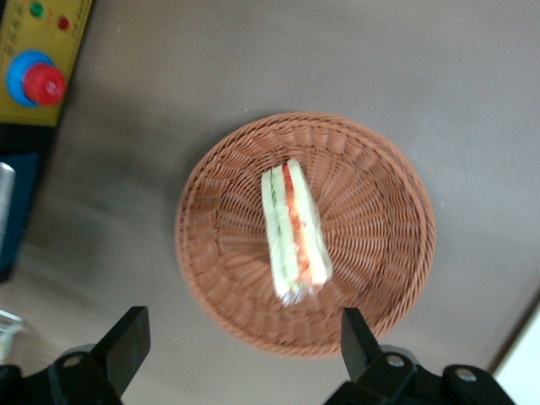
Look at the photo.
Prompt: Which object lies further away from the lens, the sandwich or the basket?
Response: The basket

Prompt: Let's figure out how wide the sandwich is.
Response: 58 mm

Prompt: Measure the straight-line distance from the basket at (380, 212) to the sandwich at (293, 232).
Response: 131 mm

